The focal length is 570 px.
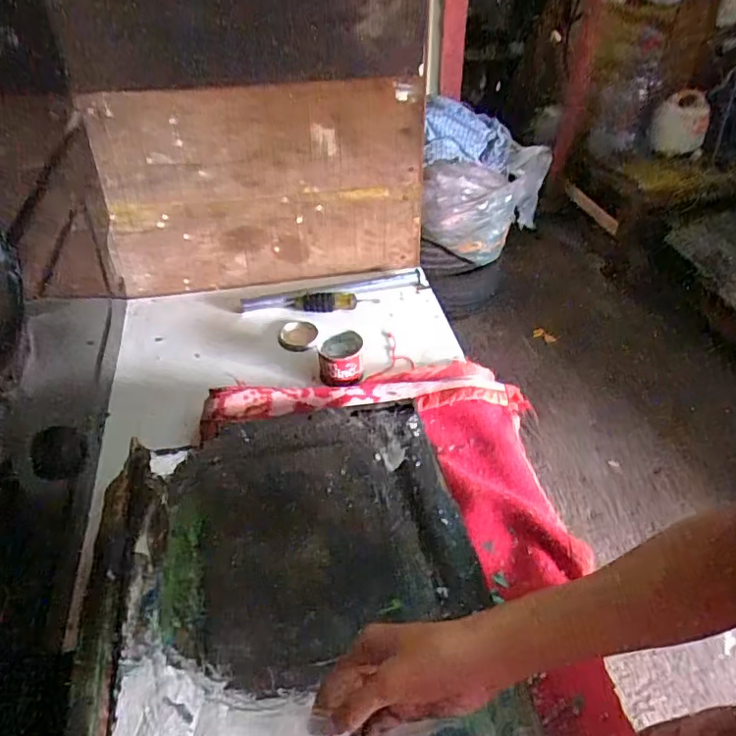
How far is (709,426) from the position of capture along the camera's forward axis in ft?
5.417

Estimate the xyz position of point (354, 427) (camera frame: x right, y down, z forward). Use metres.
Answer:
(-0.016, 0.074, 0.707)

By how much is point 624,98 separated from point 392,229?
5.157 ft

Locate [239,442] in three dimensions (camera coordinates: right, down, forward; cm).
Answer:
(-15.6, 9.1, 69.3)

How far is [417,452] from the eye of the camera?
0.685 metres

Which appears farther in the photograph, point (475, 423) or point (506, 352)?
point (506, 352)

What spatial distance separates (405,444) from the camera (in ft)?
2.268

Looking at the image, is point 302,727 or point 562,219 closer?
point 302,727

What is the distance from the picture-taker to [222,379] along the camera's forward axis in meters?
0.885

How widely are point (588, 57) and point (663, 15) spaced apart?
0.987 feet

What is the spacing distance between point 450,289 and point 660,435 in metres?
0.744

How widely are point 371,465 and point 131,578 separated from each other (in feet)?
0.915

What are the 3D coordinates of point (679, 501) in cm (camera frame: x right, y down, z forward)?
(78.4, 33.7, 142.8)

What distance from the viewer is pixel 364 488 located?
656 mm

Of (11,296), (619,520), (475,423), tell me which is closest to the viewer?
(11,296)

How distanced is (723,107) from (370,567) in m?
2.247

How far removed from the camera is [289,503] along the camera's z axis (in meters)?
0.645

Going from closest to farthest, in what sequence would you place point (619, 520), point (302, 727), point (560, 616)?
point (560, 616), point (302, 727), point (619, 520)

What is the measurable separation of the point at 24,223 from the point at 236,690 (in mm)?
777

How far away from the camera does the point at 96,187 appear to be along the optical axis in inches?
35.12

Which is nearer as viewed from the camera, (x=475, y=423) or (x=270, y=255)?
(x=475, y=423)

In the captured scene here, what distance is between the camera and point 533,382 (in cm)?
190.7

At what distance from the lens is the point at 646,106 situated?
1984 mm
